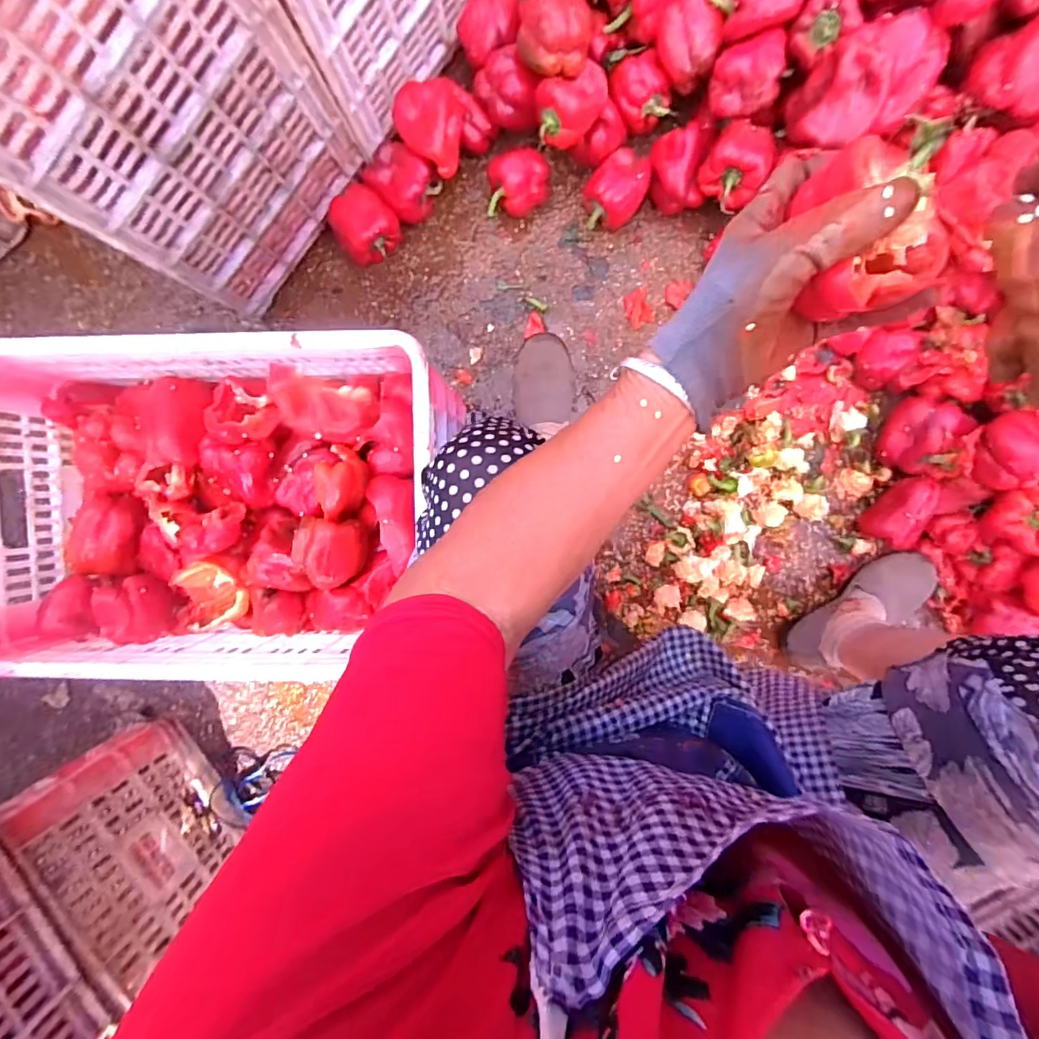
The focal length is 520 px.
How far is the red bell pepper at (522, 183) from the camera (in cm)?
75.5
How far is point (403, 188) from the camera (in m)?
0.723
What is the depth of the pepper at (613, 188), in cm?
75.2
